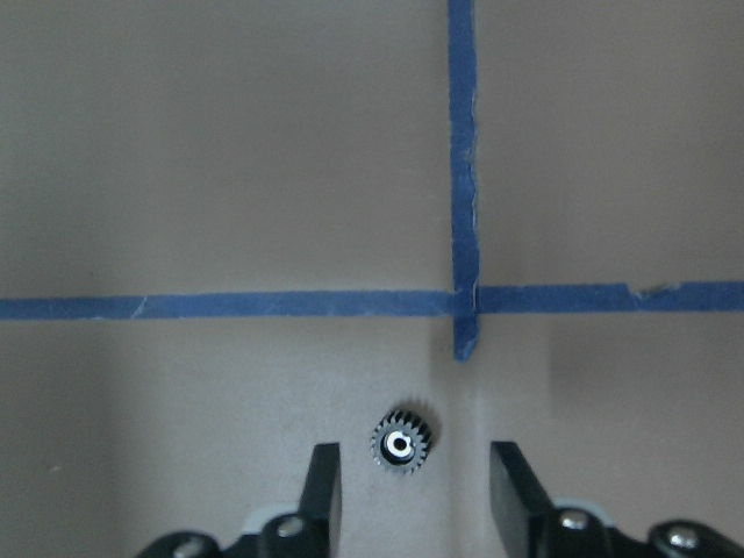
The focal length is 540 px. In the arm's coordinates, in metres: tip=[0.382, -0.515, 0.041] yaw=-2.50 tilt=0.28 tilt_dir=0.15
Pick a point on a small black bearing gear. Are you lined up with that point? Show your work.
Small black bearing gear: pixel (401, 438)
Spot straight below the gripper: (436, 433)
Error right in the image ≈ -0.013 m
Error up in the image ≈ -0.003 m
Image right, in the arm's axes = (cos(yaw), sin(yaw)) = (cos(-2.50), sin(-2.50)) = (-0.801, -0.598)
Image up, in the arm's axes = (-sin(yaw), cos(yaw)) = (0.598, -0.801)
Move = error right × image right + error up × image up = -0.013 × (-0.801, -0.598) + (-0.003) × (0.598, -0.801) = (0.009, 0.010) m
Goal = tip + move = (0.382, -0.515) + (0.009, 0.010) = (0.391, -0.505) m
Length of the move = √(0.009² + 0.010²) = 0.013 m
Lined up (within 0.02 m)? 0.013 < 0.02, so yes
